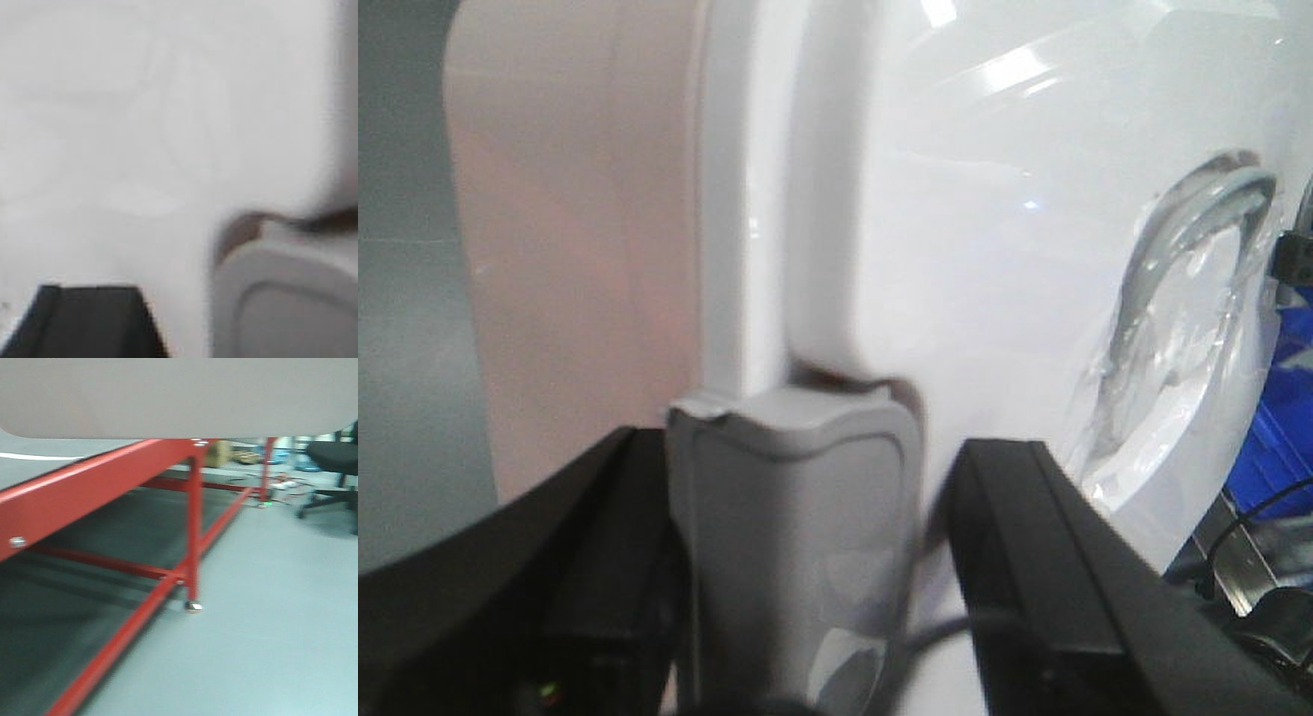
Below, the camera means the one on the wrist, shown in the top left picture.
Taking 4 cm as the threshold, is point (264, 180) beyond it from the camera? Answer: yes
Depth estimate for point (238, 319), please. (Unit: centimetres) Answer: ~9.9 cm
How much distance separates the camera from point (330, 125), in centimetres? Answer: ~8.6 cm
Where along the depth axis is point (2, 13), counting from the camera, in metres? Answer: ~0.120 m
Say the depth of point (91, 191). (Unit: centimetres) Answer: ~11.9 cm
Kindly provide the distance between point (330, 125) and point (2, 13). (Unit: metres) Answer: ~0.052 m
